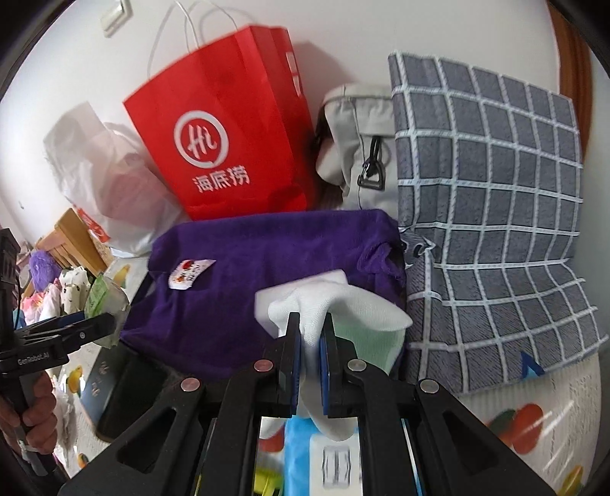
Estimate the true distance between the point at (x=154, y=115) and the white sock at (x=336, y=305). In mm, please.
330 mm.
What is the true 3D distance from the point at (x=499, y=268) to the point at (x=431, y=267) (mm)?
101 mm.
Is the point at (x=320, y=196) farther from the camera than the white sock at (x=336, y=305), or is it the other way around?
The point at (x=320, y=196).
